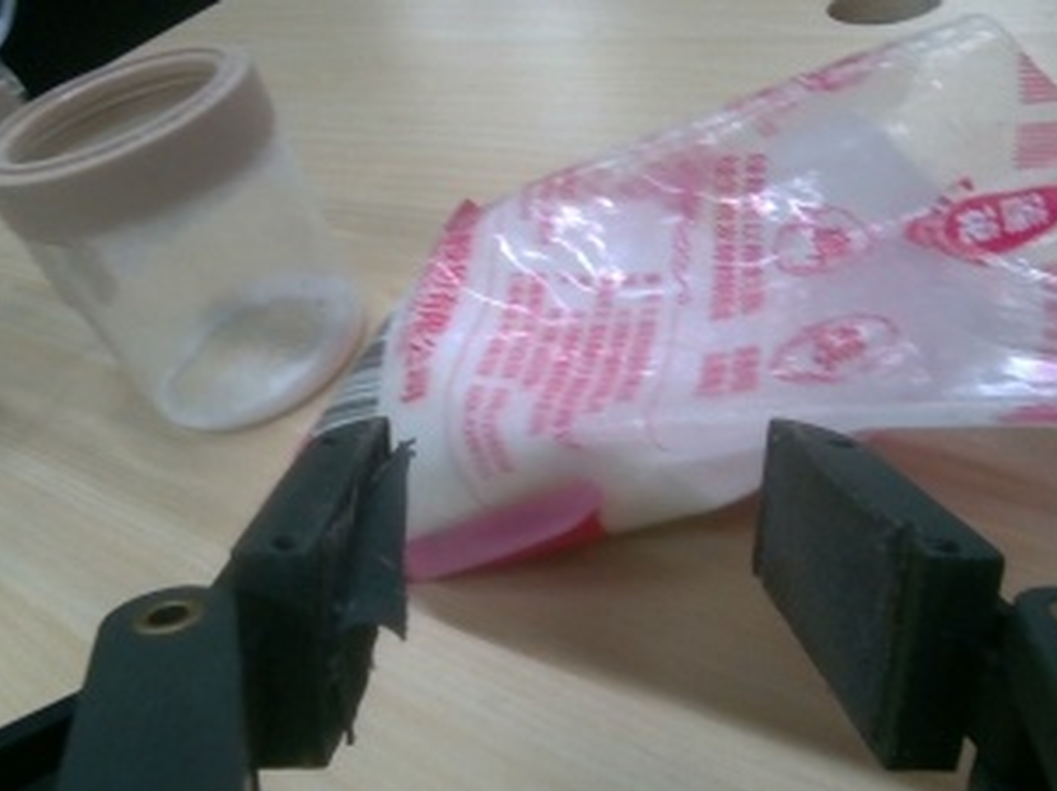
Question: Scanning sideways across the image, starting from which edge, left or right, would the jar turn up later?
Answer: right

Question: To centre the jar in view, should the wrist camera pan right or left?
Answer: left

